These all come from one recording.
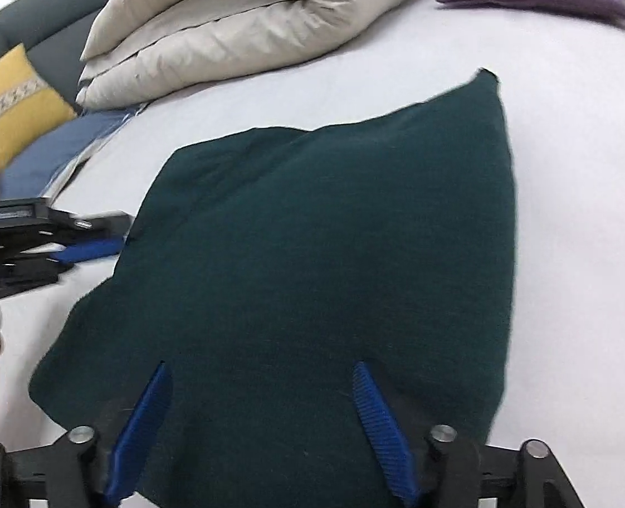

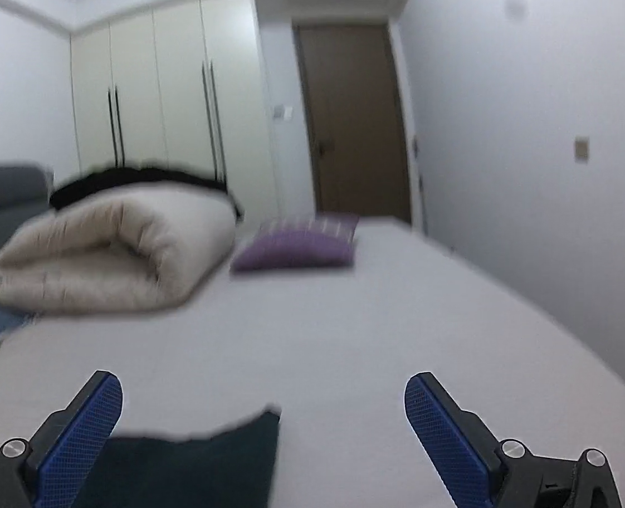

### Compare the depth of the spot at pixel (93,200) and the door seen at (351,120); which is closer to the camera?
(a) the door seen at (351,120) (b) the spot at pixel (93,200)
b

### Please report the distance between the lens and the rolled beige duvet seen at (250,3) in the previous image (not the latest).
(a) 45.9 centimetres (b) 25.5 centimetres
a

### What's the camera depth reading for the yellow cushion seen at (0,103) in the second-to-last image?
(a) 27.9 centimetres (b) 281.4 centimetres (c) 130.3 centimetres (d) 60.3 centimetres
d

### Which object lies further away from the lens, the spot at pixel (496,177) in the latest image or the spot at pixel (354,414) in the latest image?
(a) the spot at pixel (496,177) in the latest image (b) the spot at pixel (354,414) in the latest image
a

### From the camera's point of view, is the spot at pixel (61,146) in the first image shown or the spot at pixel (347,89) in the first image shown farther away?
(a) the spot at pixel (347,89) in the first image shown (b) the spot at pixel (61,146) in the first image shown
b

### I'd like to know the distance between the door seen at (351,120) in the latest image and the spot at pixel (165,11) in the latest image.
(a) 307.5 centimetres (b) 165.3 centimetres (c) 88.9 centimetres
b

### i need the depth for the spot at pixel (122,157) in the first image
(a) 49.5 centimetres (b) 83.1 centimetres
a

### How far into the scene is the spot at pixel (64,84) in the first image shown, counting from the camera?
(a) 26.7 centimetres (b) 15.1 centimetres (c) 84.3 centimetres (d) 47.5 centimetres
c

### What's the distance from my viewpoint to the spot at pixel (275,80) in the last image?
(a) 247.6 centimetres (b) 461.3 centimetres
a

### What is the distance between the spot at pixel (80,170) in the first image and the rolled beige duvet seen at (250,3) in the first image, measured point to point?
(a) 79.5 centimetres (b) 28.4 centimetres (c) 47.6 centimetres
c

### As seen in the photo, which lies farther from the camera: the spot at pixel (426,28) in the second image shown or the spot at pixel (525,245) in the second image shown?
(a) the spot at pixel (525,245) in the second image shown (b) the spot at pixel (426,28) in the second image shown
b

